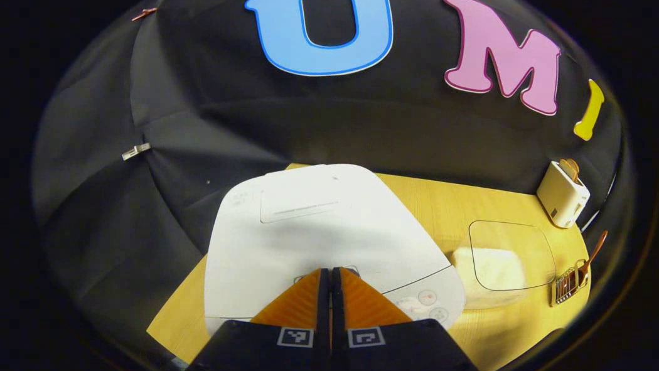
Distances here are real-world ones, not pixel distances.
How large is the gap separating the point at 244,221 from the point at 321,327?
0.181 m

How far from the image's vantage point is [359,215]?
0.226 m

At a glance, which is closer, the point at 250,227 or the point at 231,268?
the point at 231,268

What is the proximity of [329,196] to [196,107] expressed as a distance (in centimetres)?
56.0

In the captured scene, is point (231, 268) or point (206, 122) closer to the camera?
point (231, 268)

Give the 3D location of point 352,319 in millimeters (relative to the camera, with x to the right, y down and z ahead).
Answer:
(11, 76, 79)

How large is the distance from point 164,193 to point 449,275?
0.742 metres

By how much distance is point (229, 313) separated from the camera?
120 mm

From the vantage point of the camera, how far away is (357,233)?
201mm

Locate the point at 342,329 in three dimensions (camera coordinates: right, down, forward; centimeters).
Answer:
(0.6, 7.6, 7.1)

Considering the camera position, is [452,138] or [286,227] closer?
[286,227]

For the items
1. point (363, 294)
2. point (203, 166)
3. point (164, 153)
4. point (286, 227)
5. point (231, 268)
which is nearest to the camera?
point (363, 294)

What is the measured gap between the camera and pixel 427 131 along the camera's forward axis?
0.432 m

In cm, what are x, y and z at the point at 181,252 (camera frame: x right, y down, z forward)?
(-53.7, 27.2, 54.3)

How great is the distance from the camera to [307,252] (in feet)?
0.602

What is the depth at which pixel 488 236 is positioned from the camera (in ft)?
0.960

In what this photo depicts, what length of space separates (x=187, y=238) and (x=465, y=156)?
935 millimetres

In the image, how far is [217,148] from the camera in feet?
1.878

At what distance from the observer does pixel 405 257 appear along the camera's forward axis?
0.169m

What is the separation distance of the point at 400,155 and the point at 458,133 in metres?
0.172

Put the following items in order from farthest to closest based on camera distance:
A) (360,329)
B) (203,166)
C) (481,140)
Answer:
1. (203,166)
2. (481,140)
3. (360,329)

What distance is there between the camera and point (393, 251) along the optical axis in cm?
17.7

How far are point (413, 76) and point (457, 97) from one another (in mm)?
113
